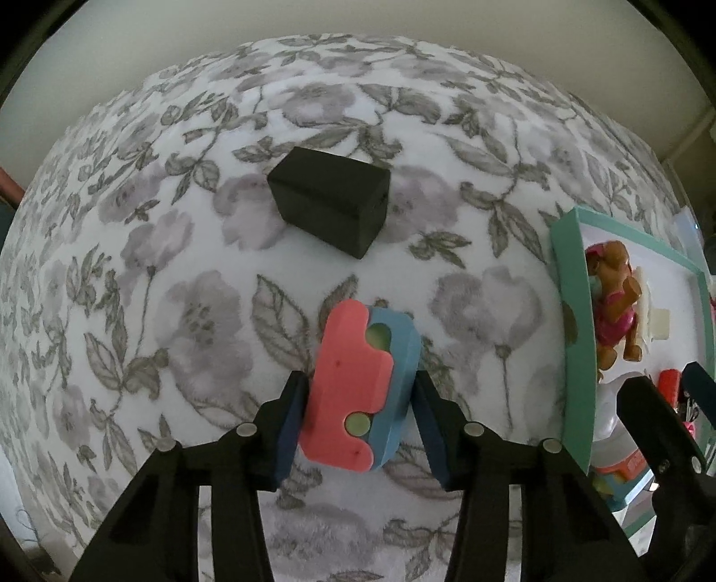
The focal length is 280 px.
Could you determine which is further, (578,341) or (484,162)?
(484,162)

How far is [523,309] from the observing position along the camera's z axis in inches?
5.14

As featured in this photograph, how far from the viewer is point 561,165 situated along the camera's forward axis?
0.510ft

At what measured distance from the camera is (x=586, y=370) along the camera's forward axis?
9.9 centimetres

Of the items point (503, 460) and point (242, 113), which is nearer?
point (503, 460)

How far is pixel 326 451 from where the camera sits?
99 millimetres

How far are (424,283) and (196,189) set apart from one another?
0.159m

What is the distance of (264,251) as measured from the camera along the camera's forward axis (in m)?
0.139

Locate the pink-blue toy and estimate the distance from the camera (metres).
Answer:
(362, 389), 0.104 metres

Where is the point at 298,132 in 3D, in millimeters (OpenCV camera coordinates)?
(-40, -120, 158)

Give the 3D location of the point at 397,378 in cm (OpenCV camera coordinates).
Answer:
(1.6, 2.8, 10.6)

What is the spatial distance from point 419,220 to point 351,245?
1.76 inches

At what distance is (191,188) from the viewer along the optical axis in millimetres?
151

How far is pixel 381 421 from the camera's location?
0.101 metres

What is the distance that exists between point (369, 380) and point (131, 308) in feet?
0.503

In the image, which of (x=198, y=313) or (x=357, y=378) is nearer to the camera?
(x=357, y=378)

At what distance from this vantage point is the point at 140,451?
110mm

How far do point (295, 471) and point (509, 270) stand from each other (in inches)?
6.02
